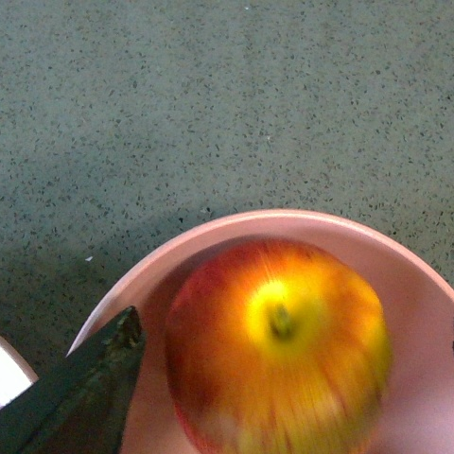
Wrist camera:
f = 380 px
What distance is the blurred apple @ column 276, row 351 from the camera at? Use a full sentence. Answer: From the lens, the blurred apple @ column 276, row 351 is about 9.6 centimetres away.
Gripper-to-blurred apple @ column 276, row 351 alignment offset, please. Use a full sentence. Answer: Centering the claw on the blurred apple @ column 276, row 351 means moving it 0.4 centimetres left and 0.5 centimetres down.
